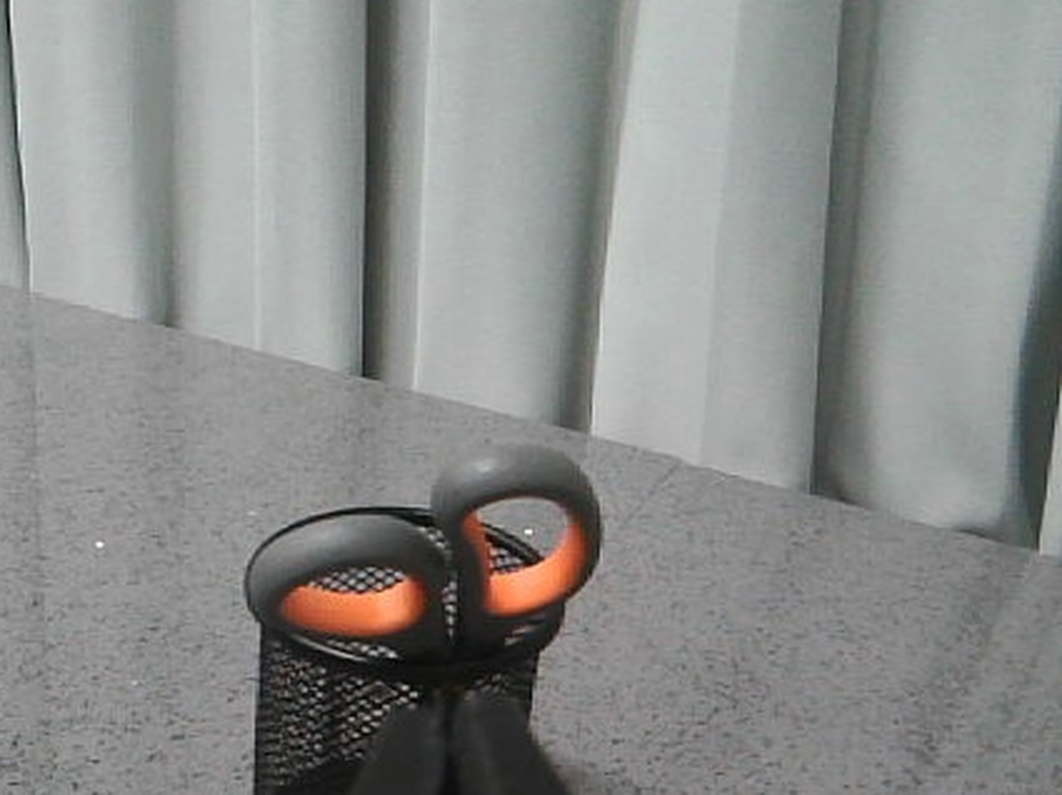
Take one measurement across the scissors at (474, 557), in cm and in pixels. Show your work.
True span ≈ 7.2 cm
Edges: (284, 633), (598, 509)
Span in pixels = √((598 - 284)² + (633 - 509)²) = 338 px
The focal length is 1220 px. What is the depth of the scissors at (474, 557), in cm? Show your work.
Distance = focal length × true span / span in pixels = 1220 × 7.2 / 338 = 26.0 cm
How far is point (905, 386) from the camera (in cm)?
67.1
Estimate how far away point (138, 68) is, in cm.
78.8
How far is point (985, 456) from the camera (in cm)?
66.1
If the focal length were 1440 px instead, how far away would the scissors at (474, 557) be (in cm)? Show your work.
Distance = focal length × true span / span in pixels = 1440 × 7.2 / 338 = 30.7 cm
